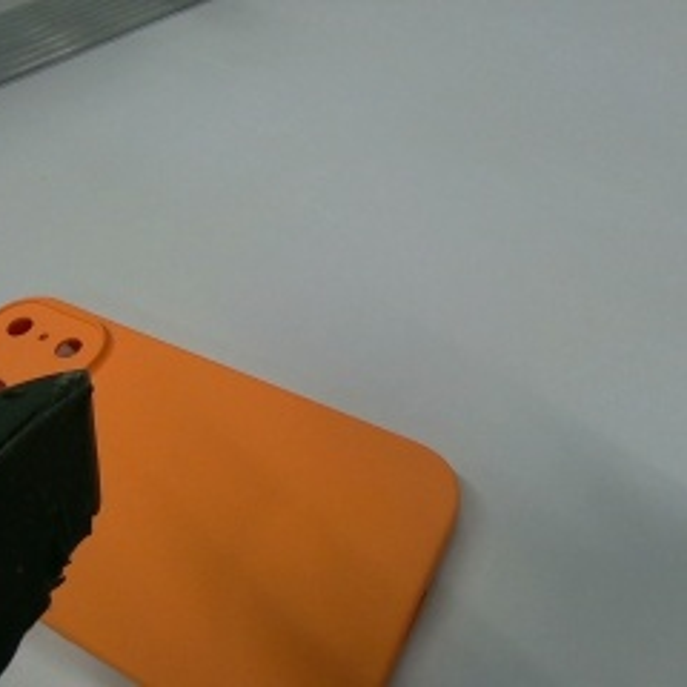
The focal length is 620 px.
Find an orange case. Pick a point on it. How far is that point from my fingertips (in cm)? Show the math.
Where the fingertips would meet: at (386, 391), depth: about 11.2 cm
Orange case: at (250, 571), depth: about 13.1 cm
Ahead = object depth - fingertip depth = 13.1 - 11.2 = 1.9 cm
Right of the fingertips: about -2.7 cm
Down from the fingertips: about 3.9 cm
Total distance = sqrt(ahead^2 + right^2 + down^2) = sqrt(1.9^2 + (-2.7)^2 + 3.9^2) = 5.1 cm
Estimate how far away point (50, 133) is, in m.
0.285
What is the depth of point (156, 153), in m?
0.266
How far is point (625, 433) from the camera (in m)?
0.158
